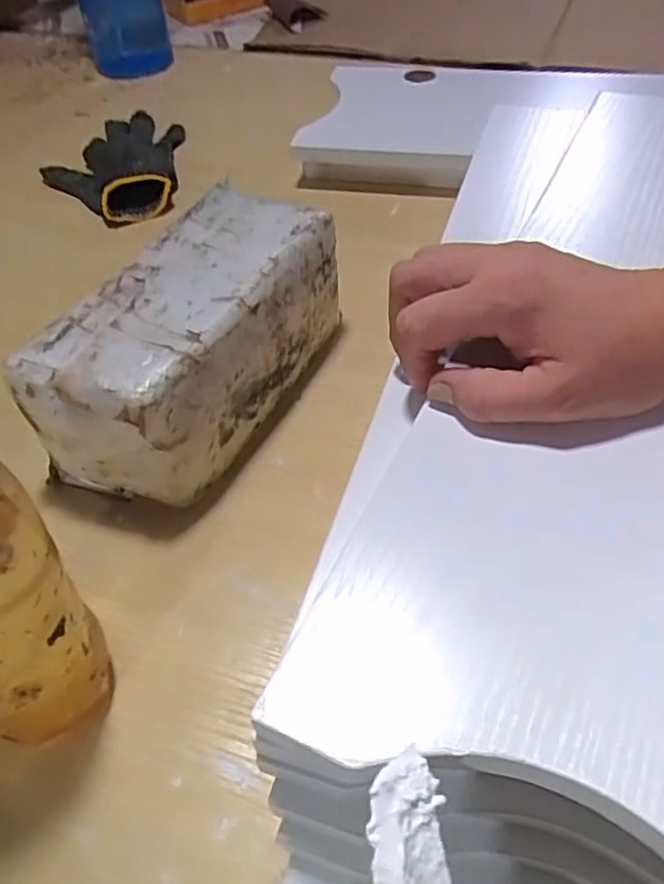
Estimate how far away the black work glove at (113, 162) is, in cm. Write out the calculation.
Endpoints: (39, 170), (176, 171)
Actual size ≈ 14.3 cm
Size in the image = √((176 - 39)² + (171 - 170)²) = 137 px
Focal length ≈ 670 px
Distance = focal length · actual size / size in the image = 670 · 14.3 / 137 = 69.9 cm
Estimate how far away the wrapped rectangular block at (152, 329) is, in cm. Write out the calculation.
Endpoints: (53, 469), (335, 234)
Actual size ≈ 23.9 cm
Size in the image = √((335 - 53)² + (469 - 234)²) = 367 px
Distance = focal length · actual size / size in the image = 670 · 23.9 / 367 = 43.6 cm
